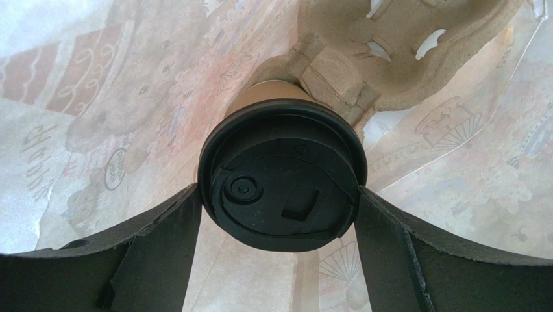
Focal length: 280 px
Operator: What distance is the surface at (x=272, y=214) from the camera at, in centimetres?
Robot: 13.0 centimetres
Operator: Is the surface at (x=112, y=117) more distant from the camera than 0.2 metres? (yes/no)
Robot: Yes
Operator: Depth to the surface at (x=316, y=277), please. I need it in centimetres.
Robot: 28.9 centimetres
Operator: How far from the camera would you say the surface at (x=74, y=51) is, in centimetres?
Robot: 27.5 centimetres
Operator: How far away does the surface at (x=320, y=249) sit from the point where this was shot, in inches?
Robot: 10.9 inches
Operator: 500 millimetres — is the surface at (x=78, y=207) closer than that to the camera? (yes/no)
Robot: Yes
